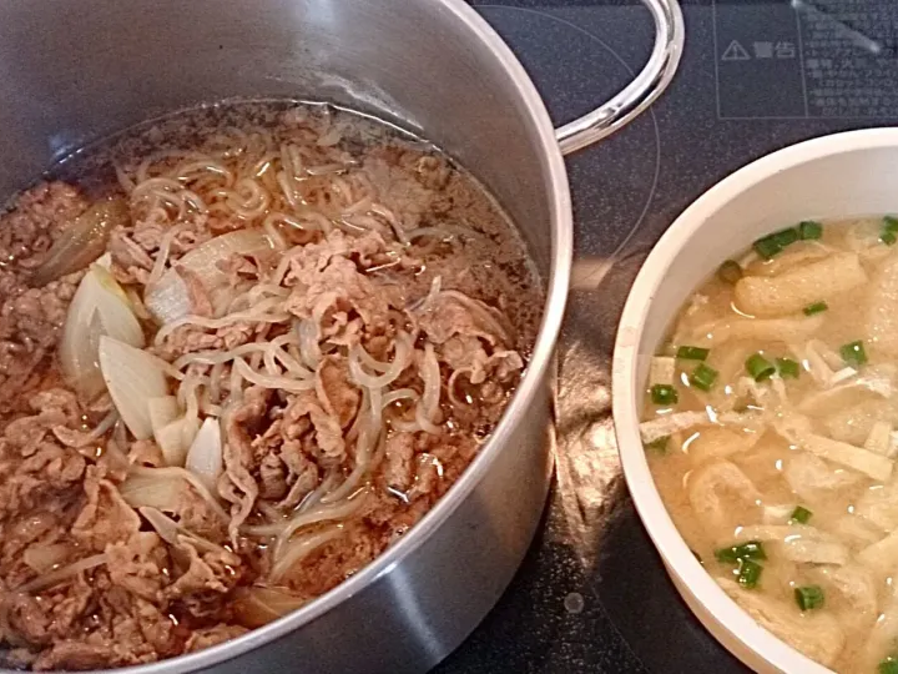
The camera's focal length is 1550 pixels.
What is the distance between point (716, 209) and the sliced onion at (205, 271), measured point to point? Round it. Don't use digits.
seventeen centimetres
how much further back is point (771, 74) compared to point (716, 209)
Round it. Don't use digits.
eight centimetres
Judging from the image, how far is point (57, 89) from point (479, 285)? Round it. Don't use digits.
seventeen centimetres
